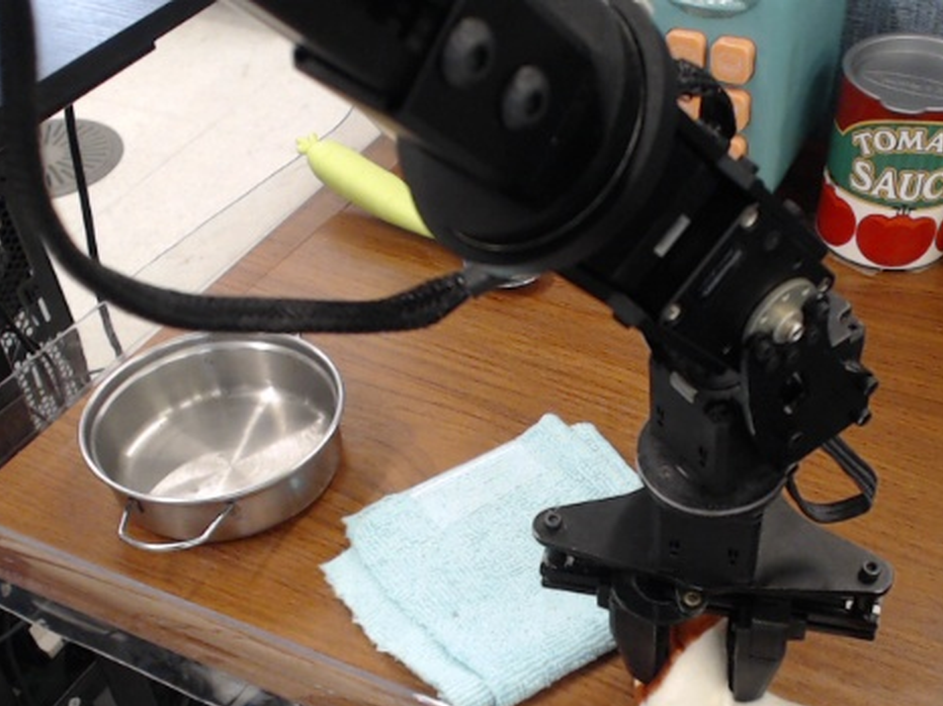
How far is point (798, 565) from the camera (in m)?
0.344
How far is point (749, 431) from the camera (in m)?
0.285
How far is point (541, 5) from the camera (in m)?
0.165
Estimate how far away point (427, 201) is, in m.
0.190
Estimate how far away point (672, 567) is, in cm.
33.9
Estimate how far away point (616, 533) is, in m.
0.352
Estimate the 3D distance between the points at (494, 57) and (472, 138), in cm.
1.1
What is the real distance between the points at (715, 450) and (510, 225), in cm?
11.3
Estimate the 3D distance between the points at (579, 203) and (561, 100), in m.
0.015
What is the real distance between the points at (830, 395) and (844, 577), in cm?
7.6
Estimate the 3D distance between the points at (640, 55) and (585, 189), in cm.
2.1
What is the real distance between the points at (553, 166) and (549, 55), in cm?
1.6
